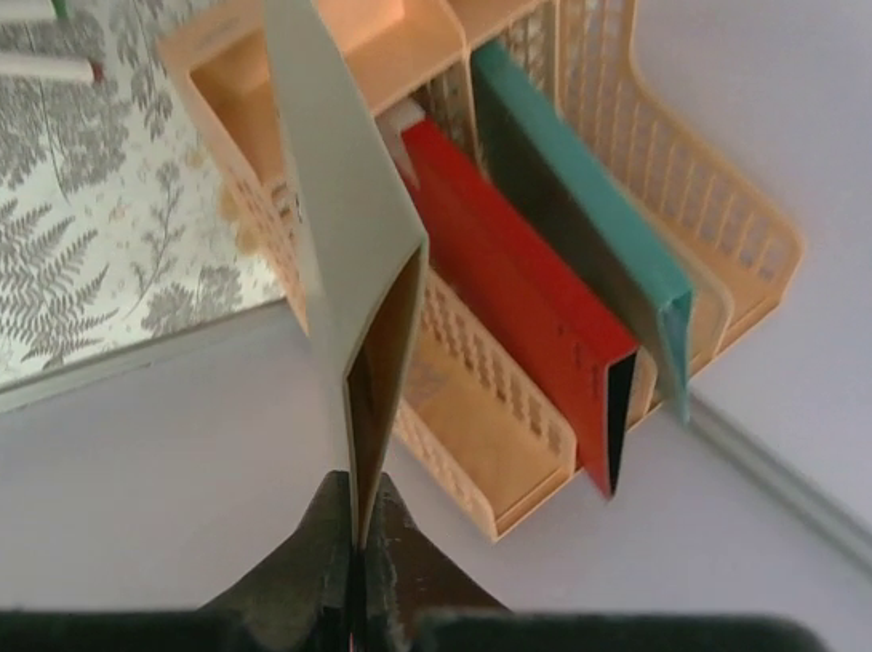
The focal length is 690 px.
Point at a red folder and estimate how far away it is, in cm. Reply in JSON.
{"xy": [567, 339], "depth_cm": 37.2}
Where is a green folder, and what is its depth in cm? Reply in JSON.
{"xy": [548, 171], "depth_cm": 42.7}
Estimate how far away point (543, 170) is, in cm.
43.6
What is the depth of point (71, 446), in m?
0.576
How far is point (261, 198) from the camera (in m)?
0.445
